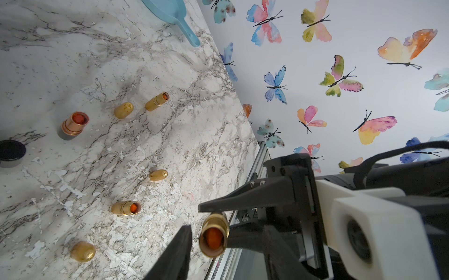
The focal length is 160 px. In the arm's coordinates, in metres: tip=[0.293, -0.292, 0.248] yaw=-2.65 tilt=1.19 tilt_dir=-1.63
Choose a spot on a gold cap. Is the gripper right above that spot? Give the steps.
Gold cap: at (124, 110)
Spot straight below the gripper: (96, 226)
Offset right in the picture ≈ -0.018 m (measured in the arm's xy plane; from this camera angle, the point appears right of the landing spot)
Offset up in the picture ≈ 0.161 m
Picture right, in the arm's axes = (cos(yaw), sin(yaw)) = (cos(-2.65), sin(-2.65)) = (-0.882, -0.472)
Picture up, in the arm's axes = (-sin(yaw), cos(yaw)) = (0.472, -0.882)
Move = offset right × picture right + offset up × picture up = -0.018 × (-0.882, -0.472) + 0.161 × (0.472, -0.882) = (0.092, -0.134) m
Target = tip + move = (0.293, -0.292) + (0.092, -0.134) = (0.385, -0.426) m
Distance to move = √(0.092² + (-0.134)²) = 0.163 m
Lined up (within 0.02 m)? 0.163 ≥ 0.02, so no
